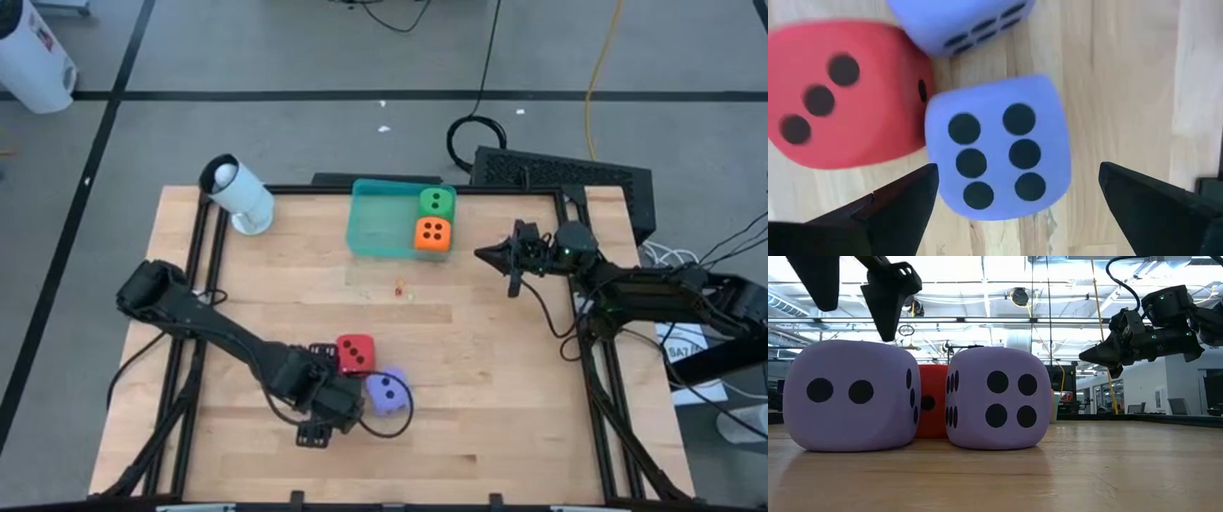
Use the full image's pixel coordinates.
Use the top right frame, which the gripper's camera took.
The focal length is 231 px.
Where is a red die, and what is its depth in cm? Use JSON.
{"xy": [840, 93], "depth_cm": 11.5}
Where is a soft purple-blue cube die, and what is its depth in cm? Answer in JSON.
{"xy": [995, 145], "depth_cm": 12.4}
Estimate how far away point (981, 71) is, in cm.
19.5
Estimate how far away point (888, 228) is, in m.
0.07
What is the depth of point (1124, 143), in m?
0.20
